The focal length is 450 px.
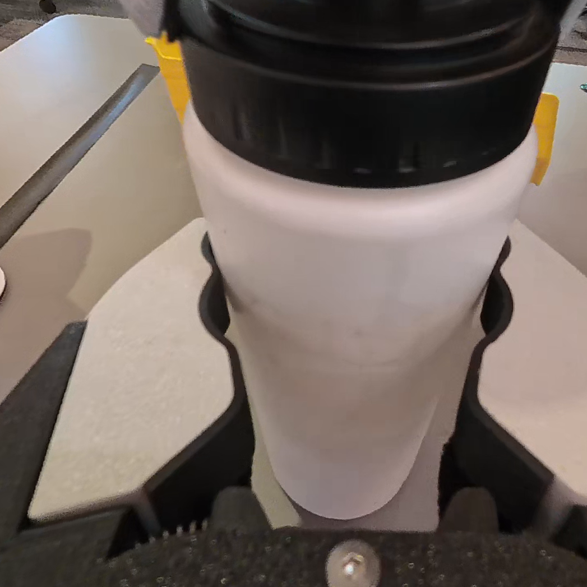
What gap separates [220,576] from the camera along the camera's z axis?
0.05 metres

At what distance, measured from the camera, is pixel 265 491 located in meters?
0.22

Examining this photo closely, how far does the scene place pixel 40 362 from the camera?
8.8 centimetres

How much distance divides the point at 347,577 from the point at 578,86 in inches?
24.81

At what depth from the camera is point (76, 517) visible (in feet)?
0.21

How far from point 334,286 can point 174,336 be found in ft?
0.10

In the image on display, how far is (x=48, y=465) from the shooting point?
0.235ft

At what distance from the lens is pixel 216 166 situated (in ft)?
0.26

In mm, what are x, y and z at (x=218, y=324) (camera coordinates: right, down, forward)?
(-15, 6, 104)

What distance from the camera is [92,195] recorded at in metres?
0.37

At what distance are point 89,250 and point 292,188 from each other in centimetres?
28.9

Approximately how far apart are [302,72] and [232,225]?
0.03m

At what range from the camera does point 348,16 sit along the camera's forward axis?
0.06 meters

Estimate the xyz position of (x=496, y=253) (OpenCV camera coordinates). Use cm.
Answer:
(4.4, -0.9, 9.0)

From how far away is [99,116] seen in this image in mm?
446

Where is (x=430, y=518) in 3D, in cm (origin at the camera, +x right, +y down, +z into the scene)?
(6.4, 10.1, 20.8)
